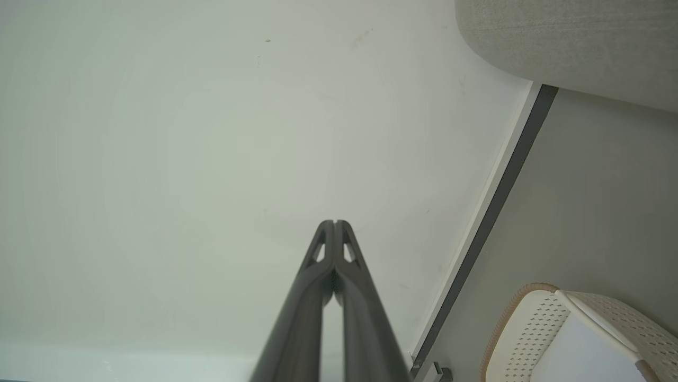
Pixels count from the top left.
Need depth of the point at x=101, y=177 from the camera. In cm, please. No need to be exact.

about 56 centimeters

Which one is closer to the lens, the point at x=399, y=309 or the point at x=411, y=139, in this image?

the point at x=411, y=139

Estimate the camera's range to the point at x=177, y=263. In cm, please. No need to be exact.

about 70 centimeters

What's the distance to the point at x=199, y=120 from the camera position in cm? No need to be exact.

about 52 centimeters

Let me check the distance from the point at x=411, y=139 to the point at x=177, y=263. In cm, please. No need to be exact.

about 69 centimeters

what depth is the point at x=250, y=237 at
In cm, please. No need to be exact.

about 67 centimeters

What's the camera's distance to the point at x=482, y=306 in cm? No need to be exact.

about 73 centimeters

